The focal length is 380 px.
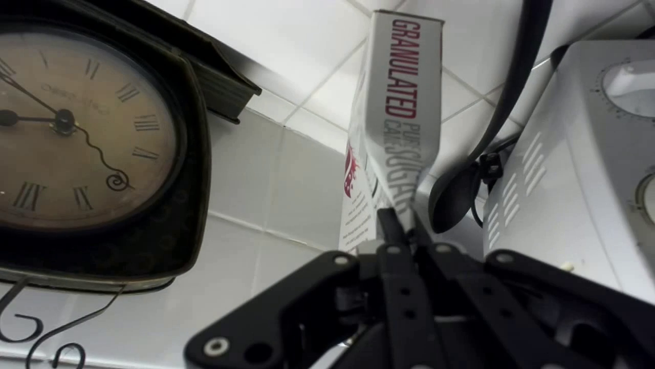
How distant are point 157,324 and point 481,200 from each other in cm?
33.3

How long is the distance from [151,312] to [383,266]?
19.8 cm

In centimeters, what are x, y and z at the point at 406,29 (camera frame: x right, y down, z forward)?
(3.9, -8.2, 19.8)

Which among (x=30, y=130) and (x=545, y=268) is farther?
(x=30, y=130)

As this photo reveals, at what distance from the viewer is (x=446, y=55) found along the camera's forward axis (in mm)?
268

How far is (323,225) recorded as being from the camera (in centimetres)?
34.8

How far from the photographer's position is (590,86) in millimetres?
214

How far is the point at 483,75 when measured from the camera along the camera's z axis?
280mm

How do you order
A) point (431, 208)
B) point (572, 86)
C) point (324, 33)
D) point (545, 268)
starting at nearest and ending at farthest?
point (545, 268) → point (572, 86) → point (324, 33) → point (431, 208)

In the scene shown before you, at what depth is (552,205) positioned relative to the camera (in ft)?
0.807

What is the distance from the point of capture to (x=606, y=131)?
0.198 m

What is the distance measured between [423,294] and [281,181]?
25.0 cm

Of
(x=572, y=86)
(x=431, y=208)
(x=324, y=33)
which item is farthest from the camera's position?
(x=431, y=208)

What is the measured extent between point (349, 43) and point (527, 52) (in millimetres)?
115

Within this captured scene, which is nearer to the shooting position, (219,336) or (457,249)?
(219,336)

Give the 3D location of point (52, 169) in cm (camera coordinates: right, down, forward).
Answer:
(-14.1, -0.8, 19.0)

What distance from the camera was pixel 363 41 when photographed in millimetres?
265

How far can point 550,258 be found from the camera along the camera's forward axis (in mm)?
249

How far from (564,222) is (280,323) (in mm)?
207

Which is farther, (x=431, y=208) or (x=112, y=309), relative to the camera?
(x=431, y=208)

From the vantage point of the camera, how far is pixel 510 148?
34.2cm

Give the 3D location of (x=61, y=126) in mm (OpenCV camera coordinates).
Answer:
(-143, -32, 200)

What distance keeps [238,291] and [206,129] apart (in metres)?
0.125
